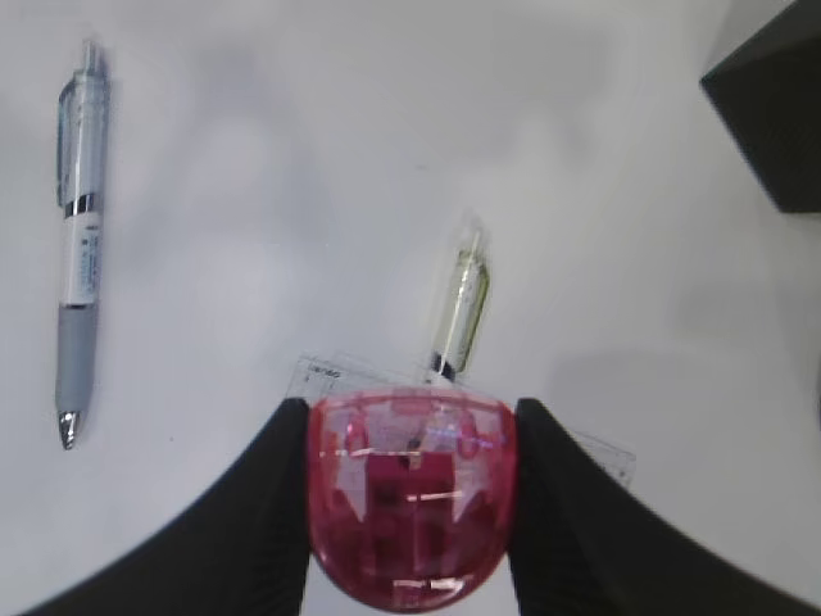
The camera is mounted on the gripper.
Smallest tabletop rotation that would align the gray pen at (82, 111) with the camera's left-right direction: 85°
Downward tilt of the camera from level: 79°
